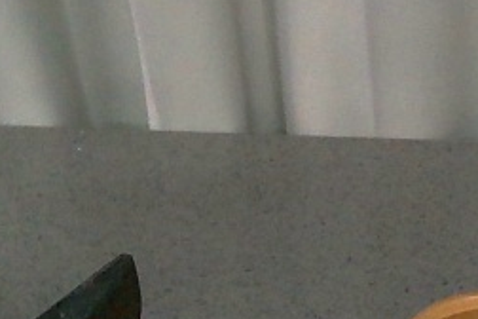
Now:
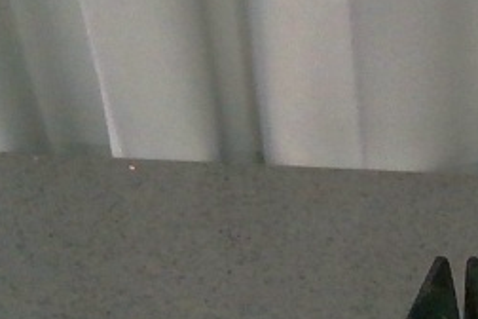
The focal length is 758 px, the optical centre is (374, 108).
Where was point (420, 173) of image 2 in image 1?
[428, 140]
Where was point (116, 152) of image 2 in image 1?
[154, 125]
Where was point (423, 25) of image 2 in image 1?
[429, 2]
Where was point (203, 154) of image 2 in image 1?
[232, 126]
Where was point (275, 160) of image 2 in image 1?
[297, 130]
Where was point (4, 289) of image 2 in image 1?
[60, 234]
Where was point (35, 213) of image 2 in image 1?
[83, 174]
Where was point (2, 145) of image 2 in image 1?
[52, 119]
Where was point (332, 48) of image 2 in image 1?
[348, 23]
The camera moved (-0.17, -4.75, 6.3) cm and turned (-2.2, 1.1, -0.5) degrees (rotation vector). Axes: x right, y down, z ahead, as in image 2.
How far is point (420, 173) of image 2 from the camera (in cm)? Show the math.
In image 1: (428, 140)
Lens distortion: small
Without the rotation = (428, 140) rotated by (2.2, -1.1, 0.5) degrees = (413, 111)
Parallax in y = 111 − 173 = -62 px
Pixels from centre = 111 − 108 = 3 px
Depth = (focal length × move down − pixels from centre × move ahead) / parallax = (758 × (-4.75) − 3 × 6.3) / (-62) = (-3600.5 − 18.9) / (-62) = -3619.4 / (-62) = 58.4 cm
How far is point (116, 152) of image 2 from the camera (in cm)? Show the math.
In image 1: (154, 125)
Lens distortion: small
Without the rotation = (154, 125) rotated by (2.2, -1.1, 0.5) degrees = (138, 94)
Parallax in y = 94 − 152 = -58 px
Pixels from centre = 94 − 108 = -14 px
Depth = (focal length × move down − pixels from centre × move ahead) / parallax = (758 × (-4.75) − (-14) × 6.3) / (-58) = (-3600.5 − (-88.2)) / (-58) = -3512.3 / (-58) = 60.6 cm
